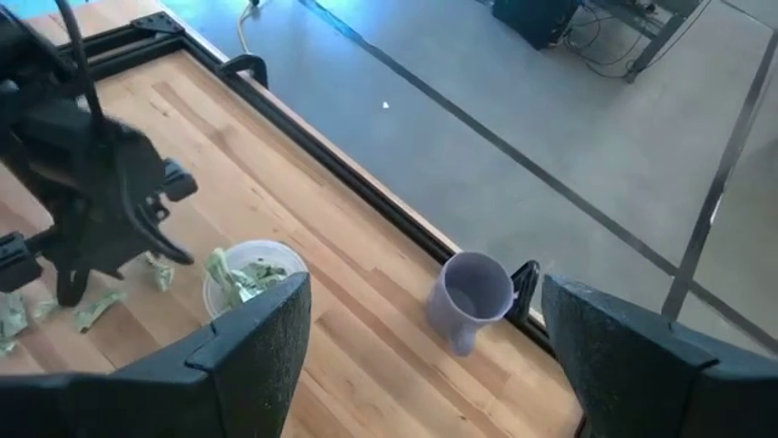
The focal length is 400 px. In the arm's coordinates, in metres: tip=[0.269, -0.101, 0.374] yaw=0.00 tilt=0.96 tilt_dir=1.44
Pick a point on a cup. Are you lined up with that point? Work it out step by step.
Cup: pixel (471, 298)
Where the gripper would land, going straight down: (339, 432)
Offset right in the picture: about 0.153 m
Offset up in the picture: about 0.154 m
Picture right, in the arm's axes = (cos(yaw), sin(yaw)) = (cos(0.00), sin(0.00)) = (1.000, 0.000)
Picture up, in the arm's axes = (-sin(yaw), cos(yaw)) = (0.000, 1.000)
Move = offset right * picture right + offset up * picture up = 0.153 * (1.000, 0.000) + 0.154 * (0.000, 1.000) = (0.153, 0.154) m
Goal = tip + move = (0.269, -0.101) + (0.153, 0.154) = (0.422, 0.053) m
Length of the move = sqrt(0.153^2 + 0.154^2) = 0.217 m
Lined up (within 0.02 m)? 0.217 >= 0.02, so no
